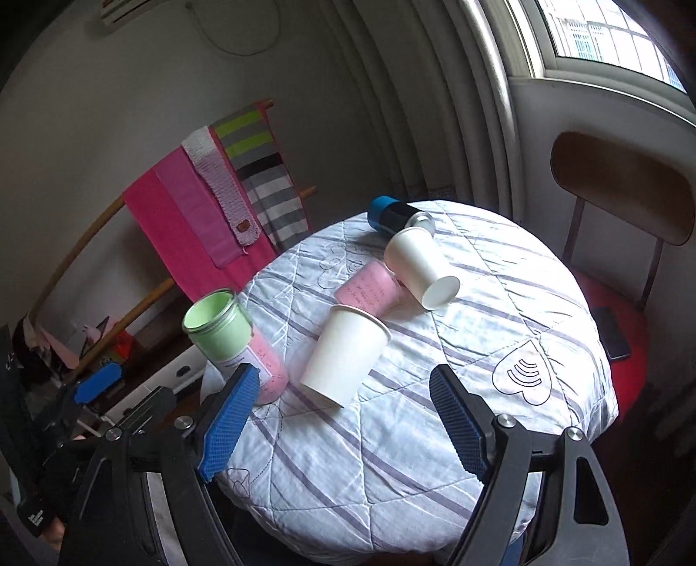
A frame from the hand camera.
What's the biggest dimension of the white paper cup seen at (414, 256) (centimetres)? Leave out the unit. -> 10.5
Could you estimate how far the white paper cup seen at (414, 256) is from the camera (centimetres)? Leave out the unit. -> 29.7
